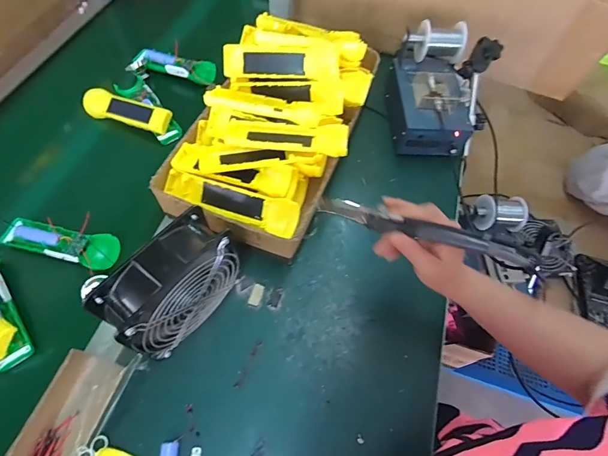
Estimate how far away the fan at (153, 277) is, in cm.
40.6
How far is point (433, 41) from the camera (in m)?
0.58
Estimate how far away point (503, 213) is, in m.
0.62
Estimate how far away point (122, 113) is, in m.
0.59
